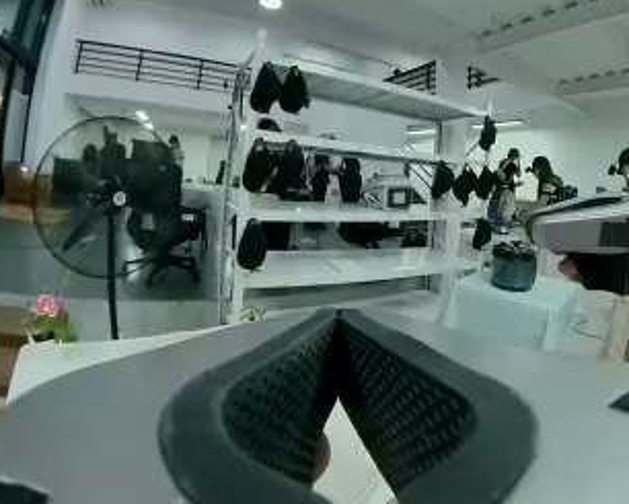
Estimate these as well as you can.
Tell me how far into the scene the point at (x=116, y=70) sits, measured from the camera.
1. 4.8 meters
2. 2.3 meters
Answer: 1
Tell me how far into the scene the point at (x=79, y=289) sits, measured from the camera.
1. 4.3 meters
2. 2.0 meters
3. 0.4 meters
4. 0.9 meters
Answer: 2
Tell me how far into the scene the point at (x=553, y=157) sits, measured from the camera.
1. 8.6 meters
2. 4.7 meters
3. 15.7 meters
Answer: 2
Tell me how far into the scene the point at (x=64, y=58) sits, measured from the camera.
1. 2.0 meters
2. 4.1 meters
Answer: 2
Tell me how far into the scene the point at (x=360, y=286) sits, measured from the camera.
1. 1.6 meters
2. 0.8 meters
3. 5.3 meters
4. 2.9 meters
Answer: 4
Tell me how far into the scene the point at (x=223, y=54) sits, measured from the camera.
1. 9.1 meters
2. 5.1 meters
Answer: 2
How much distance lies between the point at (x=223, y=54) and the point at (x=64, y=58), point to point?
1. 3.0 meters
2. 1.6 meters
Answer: 1
